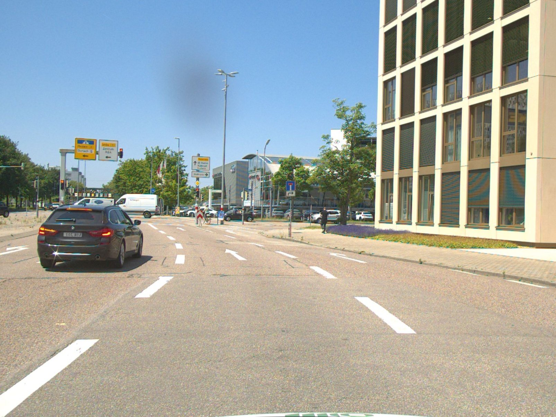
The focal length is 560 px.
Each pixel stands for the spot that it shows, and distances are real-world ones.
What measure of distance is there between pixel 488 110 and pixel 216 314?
93.9 feet

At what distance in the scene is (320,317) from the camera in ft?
24.8

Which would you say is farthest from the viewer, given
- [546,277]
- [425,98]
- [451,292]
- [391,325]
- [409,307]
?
[425,98]

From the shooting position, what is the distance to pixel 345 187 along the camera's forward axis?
5356 centimetres

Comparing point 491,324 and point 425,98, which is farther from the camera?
point 425,98

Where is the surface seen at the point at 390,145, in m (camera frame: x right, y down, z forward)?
(8.29, -4.43, 40.92)

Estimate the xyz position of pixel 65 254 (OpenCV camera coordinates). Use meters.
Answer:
(-4.58, 0.95, 12.32)

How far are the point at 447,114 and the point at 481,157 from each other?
4779 mm

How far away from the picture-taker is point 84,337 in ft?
20.8

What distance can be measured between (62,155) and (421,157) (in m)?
31.5

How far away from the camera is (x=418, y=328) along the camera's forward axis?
7.00 metres

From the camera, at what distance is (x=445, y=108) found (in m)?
33.9

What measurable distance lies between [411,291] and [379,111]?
33.4m

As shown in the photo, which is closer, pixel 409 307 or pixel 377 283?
pixel 409 307

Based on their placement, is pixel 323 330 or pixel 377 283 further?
pixel 377 283

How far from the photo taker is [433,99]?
120 feet

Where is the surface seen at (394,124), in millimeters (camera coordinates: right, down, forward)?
(8401, -5776, 40026)

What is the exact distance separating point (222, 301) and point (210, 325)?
1.70 m

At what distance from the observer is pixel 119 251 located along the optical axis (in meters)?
13.6

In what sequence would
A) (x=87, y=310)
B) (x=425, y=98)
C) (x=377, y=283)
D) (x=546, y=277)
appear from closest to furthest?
(x=87, y=310)
(x=377, y=283)
(x=546, y=277)
(x=425, y=98)

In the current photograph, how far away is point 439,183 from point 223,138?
86.6 feet

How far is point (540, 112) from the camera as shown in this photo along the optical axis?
26368mm

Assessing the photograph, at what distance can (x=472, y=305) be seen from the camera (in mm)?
8995
